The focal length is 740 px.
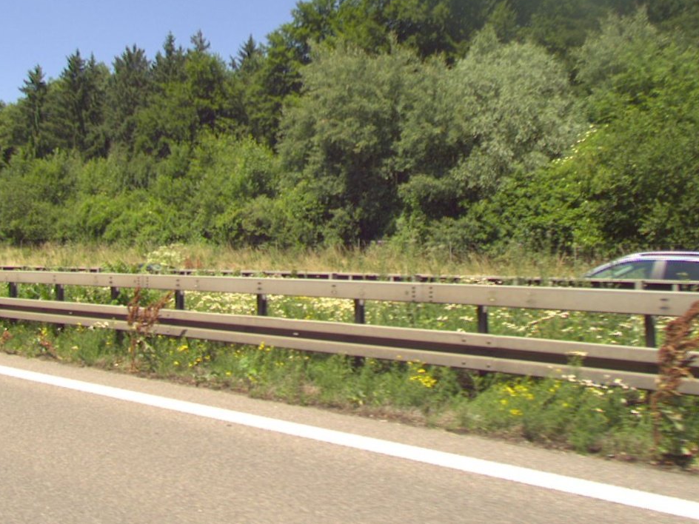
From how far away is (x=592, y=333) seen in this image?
753 centimetres

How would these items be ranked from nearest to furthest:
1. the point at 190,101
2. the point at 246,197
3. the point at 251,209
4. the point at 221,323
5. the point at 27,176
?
the point at 221,323 → the point at 251,209 → the point at 246,197 → the point at 27,176 → the point at 190,101

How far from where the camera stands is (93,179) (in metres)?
61.3

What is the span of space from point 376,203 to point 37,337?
1192 inches

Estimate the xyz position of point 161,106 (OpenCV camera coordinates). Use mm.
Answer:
(-19753, -15986, 75532)

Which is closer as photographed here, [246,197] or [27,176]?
[246,197]

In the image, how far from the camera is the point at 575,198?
34515mm

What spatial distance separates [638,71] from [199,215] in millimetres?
27932

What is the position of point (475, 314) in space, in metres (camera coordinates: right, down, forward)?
(1.30, 0.54, 8.25)

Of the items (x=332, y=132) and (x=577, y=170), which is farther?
(x=332, y=132)

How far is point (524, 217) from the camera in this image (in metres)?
35.7

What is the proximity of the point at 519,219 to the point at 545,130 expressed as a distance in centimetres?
514

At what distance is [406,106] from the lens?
131ft

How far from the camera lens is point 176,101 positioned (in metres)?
70.5

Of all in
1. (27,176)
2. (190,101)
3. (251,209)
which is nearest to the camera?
(251,209)

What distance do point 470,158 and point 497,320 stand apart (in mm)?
33459

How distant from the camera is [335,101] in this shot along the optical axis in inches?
1531

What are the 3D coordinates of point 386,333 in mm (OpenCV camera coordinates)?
(314, 645, 7030)

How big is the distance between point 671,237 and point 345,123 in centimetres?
1511

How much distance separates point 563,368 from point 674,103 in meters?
31.8

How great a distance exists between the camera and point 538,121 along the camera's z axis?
124 feet

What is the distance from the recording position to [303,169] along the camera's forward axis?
4514 centimetres

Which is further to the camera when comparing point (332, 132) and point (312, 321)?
point (332, 132)
